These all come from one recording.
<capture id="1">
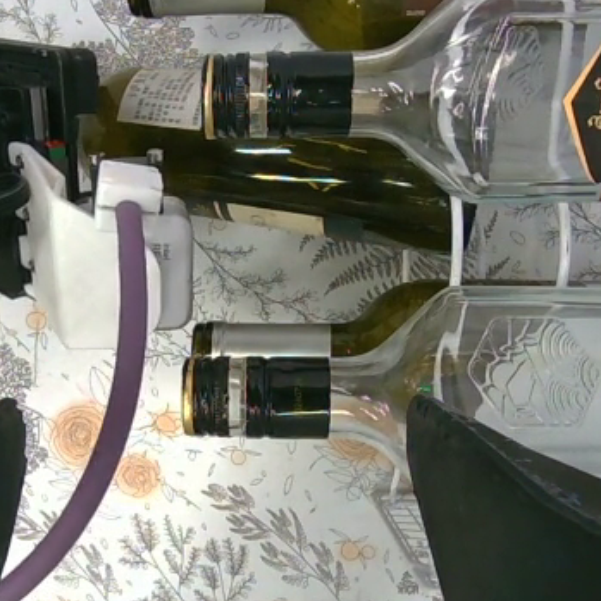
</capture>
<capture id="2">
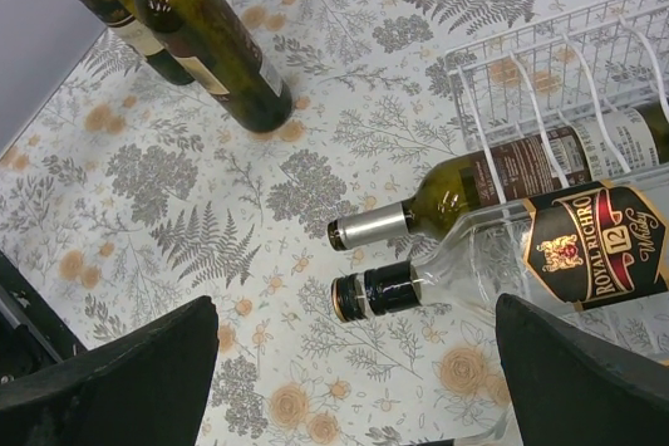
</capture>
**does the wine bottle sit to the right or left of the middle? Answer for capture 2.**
Right.

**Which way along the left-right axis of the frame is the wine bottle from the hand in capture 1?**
Right.

